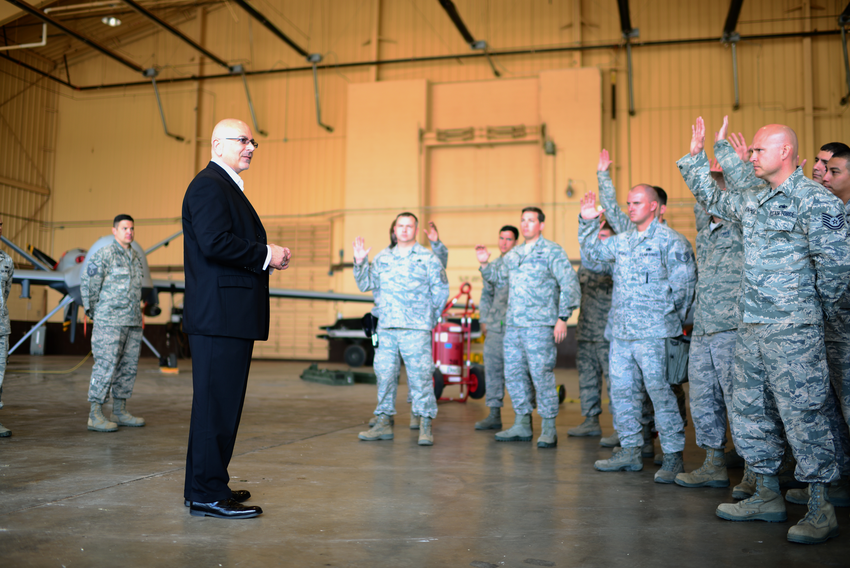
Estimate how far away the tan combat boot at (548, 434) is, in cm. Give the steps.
Opposite edges: (547, 418), (547, 447)
True size ≈ 22.9 cm
Apparent size = 447 − 418 = 29 px
Focal length ≈ 830 px
Depth = focal length × true size ÷ apparent size = 830 × 22.9 ÷ 29 = 655.4 cm
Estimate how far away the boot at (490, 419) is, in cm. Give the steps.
Opposite edges: (474, 425), (502, 424)
True size ≈ 25.0 cm
Apparent size = √((502 − 474)² + (425 − 424)²) = 28 px
Depth = focal length × true size ÷ apparent size = 830 × 25.0 ÷ 28 = 741.1 cm
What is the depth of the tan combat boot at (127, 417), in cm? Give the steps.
Opposite edges: (110, 420), (144, 420)
True size ≈ 30.2 cm
Apparent size = 144 − 110 = 34 px
Depth = focal length × true size ÷ apparent size = 830 × 30.2 ÷ 34 = 737.2 cm
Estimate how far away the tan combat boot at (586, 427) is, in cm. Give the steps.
Opposite edges: (567, 431), (601, 430)
True size ≈ 29.5 cm
Apparent size = √((601 − 567)² + (431 − 430)²) = 34 px
Depth = focal length × true size ÷ apparent size = 830 × 29.5 ÷ 34 = 720.1 cm
